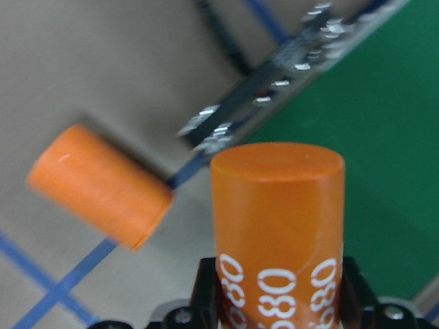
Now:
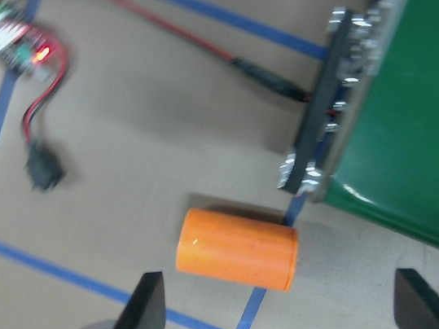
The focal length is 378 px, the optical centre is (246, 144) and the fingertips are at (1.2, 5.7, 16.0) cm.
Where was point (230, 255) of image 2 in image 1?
[94, 189]
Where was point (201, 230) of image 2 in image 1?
[75, 151]
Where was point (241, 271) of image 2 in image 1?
[97, 210]
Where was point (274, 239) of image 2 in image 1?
[148, 192]
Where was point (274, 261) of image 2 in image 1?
[137, 214]
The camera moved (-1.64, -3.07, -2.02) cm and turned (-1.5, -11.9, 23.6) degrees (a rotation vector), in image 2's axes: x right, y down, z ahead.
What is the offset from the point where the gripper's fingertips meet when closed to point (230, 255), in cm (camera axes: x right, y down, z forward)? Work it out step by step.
In image 1: (94, 189)
Lens distortion: small
Corrected for the turn = (94, 189) rotated by (1.5, 11.9, -23.6) degrees = (204, 216)
Parallax in y = 216 - 255 = -39 px
Pixels from centre = 216 - 144 = 72 px
Depth = (focal length · move down - pixels from centre · move ahead) / parallax = (378 · (-3.07) - 72 · (-2.02)) / (-39) = (-1160.46 - (-145.44)) / (-39) = -1015.02 / (-39) = 26.0 cm
Right of the camera = (x - centre x) · depth / focal length = (230 - 246) · 26.0 / 378 = -1.1 cm
Down from the camera = (y - centre y) · depth / focal length = (255 - 144) · 26.0 / 378 = 7.6 cm
From the fingertips = (right, down, depth) - fingertips = (-1.1, 7.6, 26.0) - (1.2, 5.7, 16.0) = (-2.3, 1.9, 10.0) cm
If I closed now, would that point be between the fingertips? no
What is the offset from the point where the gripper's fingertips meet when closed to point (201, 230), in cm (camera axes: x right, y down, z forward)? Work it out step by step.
In image 1: (75, 151)
Lens distortion: small
Corrected for the turn = (75, 151) rotated by (1.5, 11.9, -23.6) degrees = (175, 189)
Parallax in y = 189 - 230 = -41 px
Pixels from centre = 189 - 144 = 45 px
Depth = (focal length · move down - pixels from centre · move ahead) / parallax = (378 · (-3.07) - 45 · (-2.02)) / (-41) = (-1160.46 - (-90.9)) / (-41) = -1069.56 / (-41) = 26.1 cm
Right of the camera = (x - centre x) · depth / focal length = (201 - 246) · 26.1 / 378 = -3.1 cm
Down from the camera = (y - centre y) · depth / focal length = (230 - 144) · 26.1 / 378 = 5.9 cm
From the fingertips = (right, down, depth) - fingertips = (-3.1, 5.9, 26.1) - (1.2, 5.7, 16.0) = (-4.3, 0.2, 10.1) cm
If I closed now, would that point be between the fingertips? no
